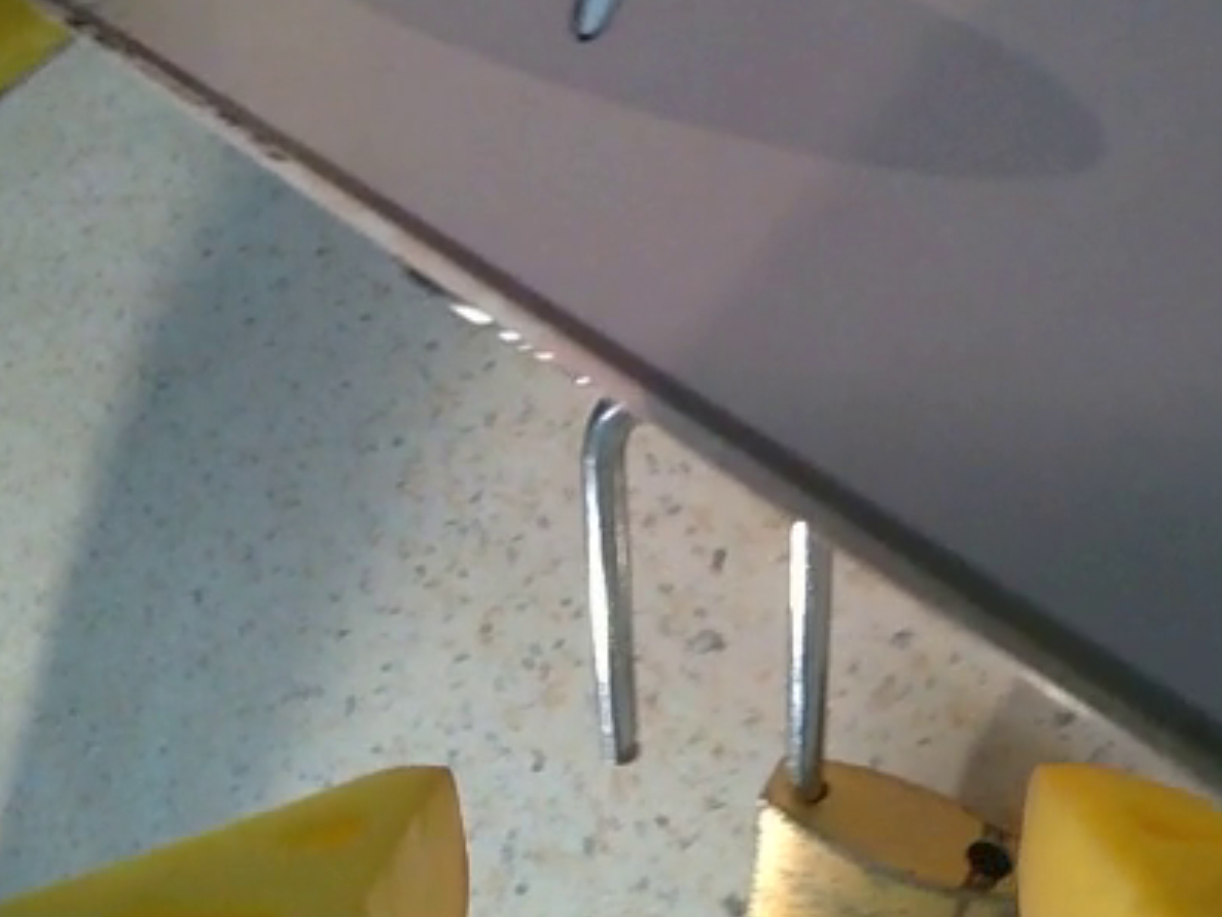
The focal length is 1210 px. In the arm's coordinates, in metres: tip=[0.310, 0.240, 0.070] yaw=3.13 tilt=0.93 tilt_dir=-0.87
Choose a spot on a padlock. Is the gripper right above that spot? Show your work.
Padlock: pixel (881, 887)
Where the gripper would land: (1091, 758)
Gap right in the picture ≈ -0.017 m
Gap up in the picture ≈ -0.013 m
Picture right, in the arm's axes = (cos(yaw), sin(yaw)) = (cos(3.13), sin(3.13)) = (-1.000, 0.012)
Picture up, in the arm's axes = (-sin(yaw), cos(yaw)) = (-0.012, -1.000)
Move = gap right × picture right + gap up × picture up = -0.017 × (-1.000, 0.012) + (-0.013) × (-0.012, -1.000) = (0.017, 0.013) m
New position = tip + move = (0.310, 0.240) + (0.017, 0.013) = (0.327, 0.253) m
Distance to move = √(0.017² + 0.013²) = 0.021 m
Lined up (within 0.02 m)? 0.021 ≥ 0.02, so no
